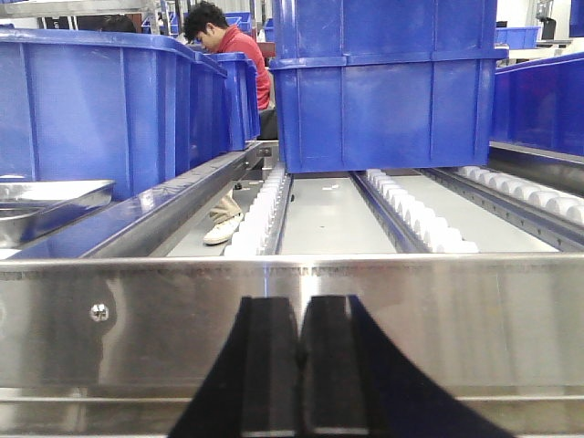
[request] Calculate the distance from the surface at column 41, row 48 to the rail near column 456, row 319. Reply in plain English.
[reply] Estimated: 46 cm.
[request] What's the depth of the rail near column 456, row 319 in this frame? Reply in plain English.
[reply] It's about 22 cm away.
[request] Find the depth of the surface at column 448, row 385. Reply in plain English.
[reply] The camera is 22 cm from the surface at column 448, row 385.
